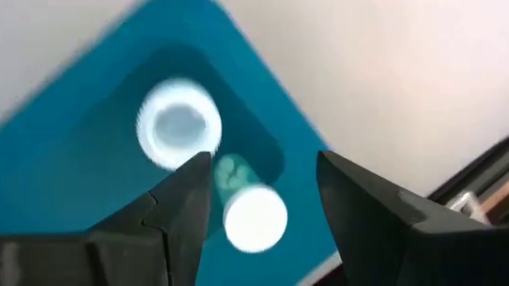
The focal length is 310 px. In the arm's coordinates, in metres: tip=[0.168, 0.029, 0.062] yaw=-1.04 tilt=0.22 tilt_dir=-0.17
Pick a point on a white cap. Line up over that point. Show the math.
White cap: pixel (254, 218)
Where the gripper would land: (240, 121)
Error right in the image ≈ -0.002 m
Error up in the image ≈ -0.029 m
Image right, in the arm's axes = (cos(yaw), sin(yaw)) = (cos(-1.04), sin(-1.04)) = (0.506, -0.862)
Image up, in the arm's axes = (-sin(yaw), cos(yaw)) = (0.862, 0.506)
Move = error right · image right + error up · image up = -0.002 · (0.506, -0.862) + (-0.029) · (0.862, 0.506) = (-0.026, -0.013) m
Goal = tip + move = (0.168, 0.029) + (-0.026, -0.013) = (0.142, 0.016) m
Length of the move = √((-0.026)² + (-0.013)²) = 0.029 m
Already lined up (within 0.02 m)? 0.029 ≥ 0.02, so no
